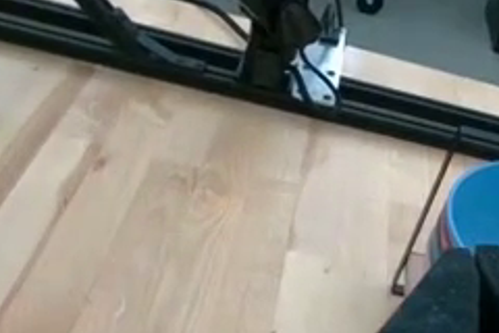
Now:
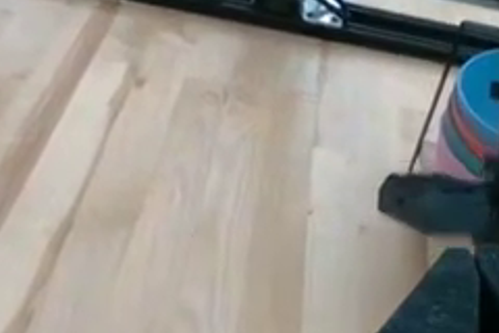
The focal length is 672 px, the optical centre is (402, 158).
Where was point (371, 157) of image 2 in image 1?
[351, 264]
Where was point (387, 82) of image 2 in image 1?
[380, 171]
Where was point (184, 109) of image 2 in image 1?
[145, 197]
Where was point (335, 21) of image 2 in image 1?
[328, 99]
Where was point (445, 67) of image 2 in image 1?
[447, 155]
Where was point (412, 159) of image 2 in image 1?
[397, 269]
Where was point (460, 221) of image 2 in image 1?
out of view
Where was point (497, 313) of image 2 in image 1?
on the gripper
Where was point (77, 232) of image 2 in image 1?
out of view
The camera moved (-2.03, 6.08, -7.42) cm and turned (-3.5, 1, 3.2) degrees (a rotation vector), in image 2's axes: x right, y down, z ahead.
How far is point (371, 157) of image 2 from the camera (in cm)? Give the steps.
Same point in image 1: (351, 264)
Lens distortion: small
With the camera's turn undone = (351, 264) rotated by (3.5, -1, -3.2) degrees = (344, 225)
Shift in y = 225 − 157 = 68 px
Pixels from centre = 225 − 158 = 67 px
Depth = (focal length × move down − pixels from centre × move ahead) / shift = (672 × 6.08 − 67 × (-7.42)) / 68 = (4085.76 − (-497.14)) / 68 = 4582.9 / 68 = 67.4 cm
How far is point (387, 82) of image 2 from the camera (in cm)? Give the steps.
Same point in image 1: (380, 171)
Lens distortion: small
With the camera's turn undone = (380, 171) rotated by (3.5, -1, -3.2) degrees = (368, 131)
Shift in y = 131 − 82 = 49 px
Pixels from centre = 131 − 158 = -27 px
Depth = (focal length × move down − pixels from centre × move ahead) / shift = (672 × 6.08 − (-27) × (-7.42)) / 49 = (4085.76 − 200.34) / 49 = 3885.42 / 49 = 79.3 cm
